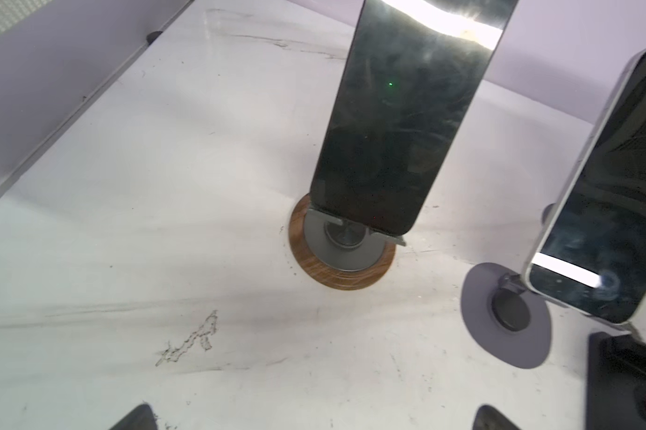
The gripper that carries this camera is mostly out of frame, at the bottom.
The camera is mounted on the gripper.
The gripper, to aim squarely at the phone located at (433,17), must move in the image up.
For the fingers to line up with the phone located at (433,17), the hand should shift 60 millimeters to the right.
The remaining forward travel before the fingers are even with the phone located at (433,17) is 127 millimeters.
